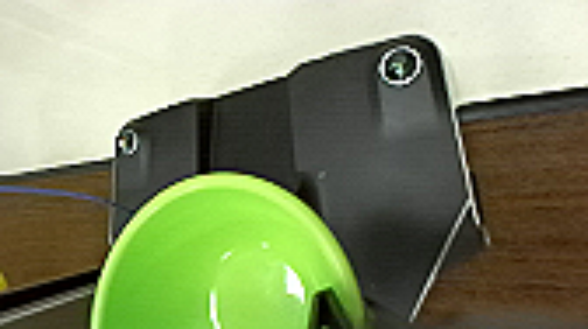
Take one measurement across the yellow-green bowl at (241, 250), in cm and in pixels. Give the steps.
Actual size ≈ 10.4 cm
Edges: (113, 250), (341, 250)
Size in pixels = 341 - 113 = 228 px
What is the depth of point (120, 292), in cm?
14.5
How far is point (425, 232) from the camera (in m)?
0.399
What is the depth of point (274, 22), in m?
0.826
